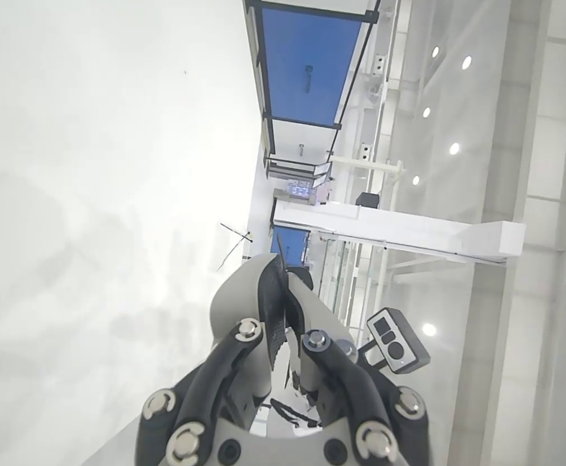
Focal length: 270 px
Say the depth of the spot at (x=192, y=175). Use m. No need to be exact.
0.3
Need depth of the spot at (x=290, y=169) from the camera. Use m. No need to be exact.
4.5
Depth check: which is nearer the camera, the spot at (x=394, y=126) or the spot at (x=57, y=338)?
spot at (x=57, y=338)
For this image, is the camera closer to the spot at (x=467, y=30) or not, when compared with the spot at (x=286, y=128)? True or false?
false
